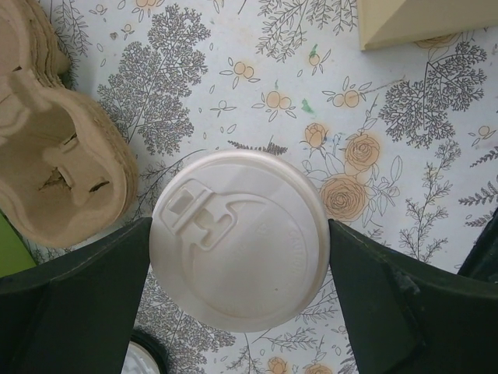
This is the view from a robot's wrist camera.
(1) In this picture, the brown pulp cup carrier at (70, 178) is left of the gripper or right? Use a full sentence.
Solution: With the gripper as reference, the brown pulp cup carrier at (70, 178) sits to the left.
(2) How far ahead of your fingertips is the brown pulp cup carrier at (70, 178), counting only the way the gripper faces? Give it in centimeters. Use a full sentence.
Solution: Along the gripper's pointing direction, the brown pulp cup carrier at (70, 178) lies ahead of the fingertips by 8.8 cm.
